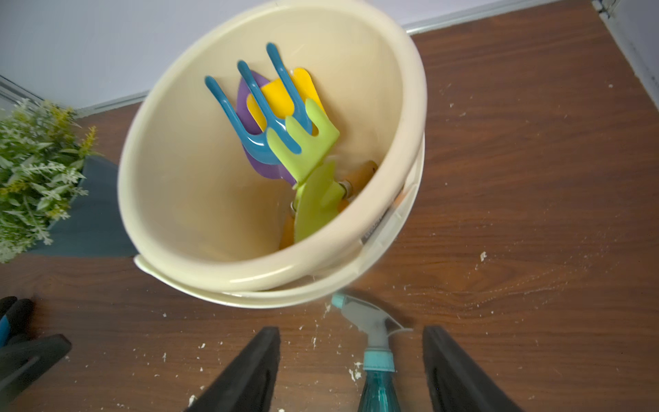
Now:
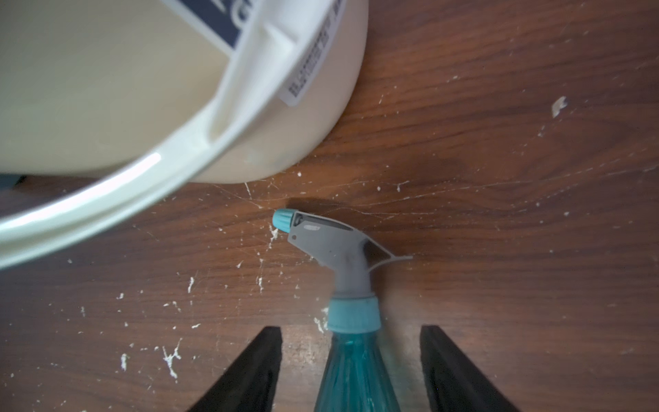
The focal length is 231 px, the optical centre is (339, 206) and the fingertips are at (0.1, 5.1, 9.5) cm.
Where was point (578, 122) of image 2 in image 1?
[492, 265]
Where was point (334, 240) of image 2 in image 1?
[369, 314]
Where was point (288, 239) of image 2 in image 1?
[341, 312]
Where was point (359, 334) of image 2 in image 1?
[384, 372]
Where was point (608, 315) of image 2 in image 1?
[519, 374]
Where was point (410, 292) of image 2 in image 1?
[411, 354]
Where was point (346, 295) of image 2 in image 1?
[375, 348]
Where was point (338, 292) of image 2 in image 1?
[370, 346]
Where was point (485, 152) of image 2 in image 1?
[449, 274]
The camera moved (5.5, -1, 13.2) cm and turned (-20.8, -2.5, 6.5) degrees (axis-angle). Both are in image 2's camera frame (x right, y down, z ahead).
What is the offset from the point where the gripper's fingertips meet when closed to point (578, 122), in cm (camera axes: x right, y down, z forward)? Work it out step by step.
Same point in image 1: (492, 265)
Lens distortion: small
With the camera's turn undone = (492, 265) rotated by (20.8, 2.5, -6.5) degrees = (506, 162)
Parallax in x = 506 - 578 = -72 px
Pixels from centre = 506 - 339 = 167 px
Depth = (focal length * move right - pixels from centre * move ahead) / parallax = (231 * 5.5 - 167 * 13.2) / (-72) = (1270.5 - 2204.4) / (-72) = -933.9 / (-72) = 13.0 cm
Right of the camera: about 13.5 cm
Down from the camera: about -4.4 cm
From the fingertips = (right, down, depth) - fingertips = (13.5, -4.4, 13.0) - (0.1, 5.1, 9.5) = (13.4, -9.5, 3.5) cm
Between the fingers? no
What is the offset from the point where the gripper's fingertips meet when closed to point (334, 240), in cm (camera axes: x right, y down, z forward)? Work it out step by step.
Same point in image 1: (369, 314)
Lens distortion: small
With the camera's turn undone = (369, 314) rotated by (20.8, 2.5, -6.5) degrees = (383, 220)
Parallax in x = 383 - 334 = 49 px
Pixels from centre = 383 - 339 = 44 px
Depth = (focal length * move right - pixels from centre * move ahead) / parallax = (231 * 5.5 - 44 * 13.2) / 49 = (1270.5 - 580.8) / 49 = 689.7 / 49 = 14.1 cm
Right of the camera: about -0.3 cm
Down from the camera: about 1.9 cm
From the fingertips = (right, down, depth) - fingertips = (-0.3, 1.9, 14.1) - (0.1, 5.1, 9.5) = (-0.4, -3.2, 4.6) cm
Between the fingers? no
